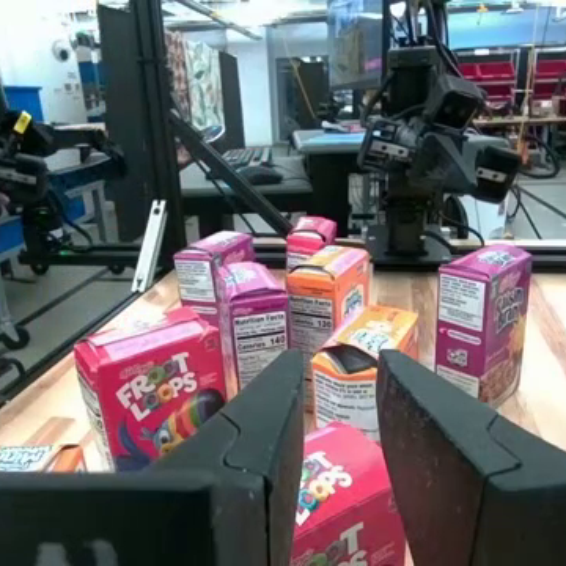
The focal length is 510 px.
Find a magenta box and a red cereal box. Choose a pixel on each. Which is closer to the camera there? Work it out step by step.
Magenta box: pixel (485, 280), depth ≈ 36.5 cm
Red cereal box: pixel (156, 387), depth ≈ 29.0 cm
Compare the depths: 29.0 < 36.5
Closer: red cereal box
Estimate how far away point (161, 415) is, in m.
0.295
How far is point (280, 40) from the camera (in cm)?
345.2
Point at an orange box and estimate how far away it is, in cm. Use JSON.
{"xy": [379, 330], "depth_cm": 29.8}
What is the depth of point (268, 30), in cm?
344.5
